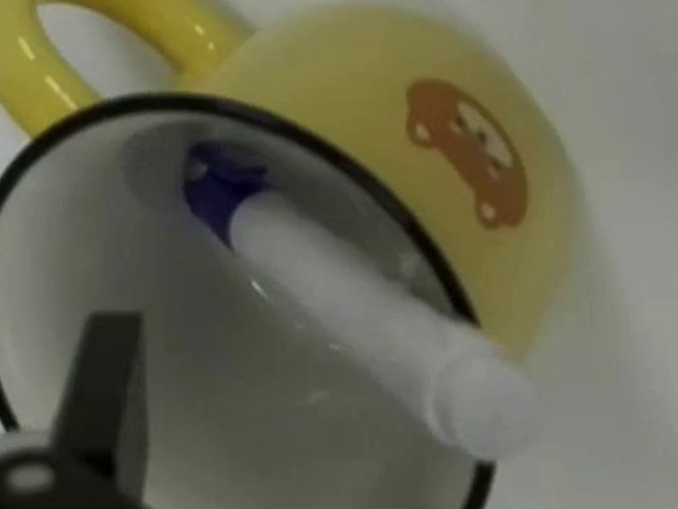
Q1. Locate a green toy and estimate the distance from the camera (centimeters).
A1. not visible

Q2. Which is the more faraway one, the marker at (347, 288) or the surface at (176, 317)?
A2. the surface at (176, 317)

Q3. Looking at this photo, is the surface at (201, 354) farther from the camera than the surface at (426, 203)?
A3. yes

